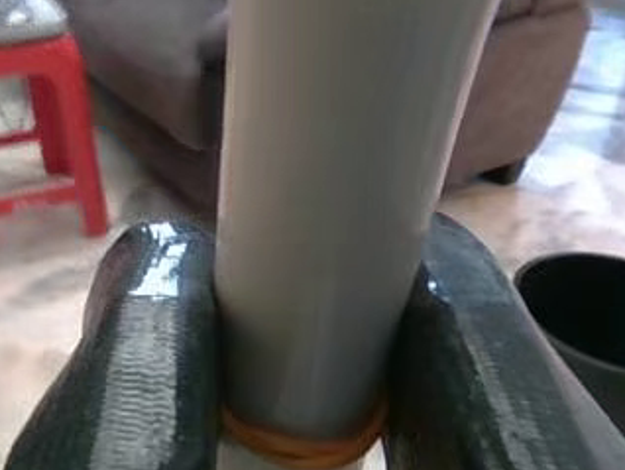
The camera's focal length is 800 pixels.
Q: Give me the depth of the spot at pixel (335, 113). In centimeters, please. Roughly is fine. Return JSON.
A: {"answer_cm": 6}
Q: Give me the depth of the pale broom handle at (340, 134). In centimeters, please. Roughly is fine. Return JSON.
A: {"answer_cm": 7}
Q: Give me the depth of the spot at pixel (10, 22). In centimeters, please. Roughly is fine. Return JSON.
A: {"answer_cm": 135}
Q: Give me the depth of the spot at pixel (331, 413). In centimeters, please. Roughly is fine. Return JSON.
A: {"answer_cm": 8}
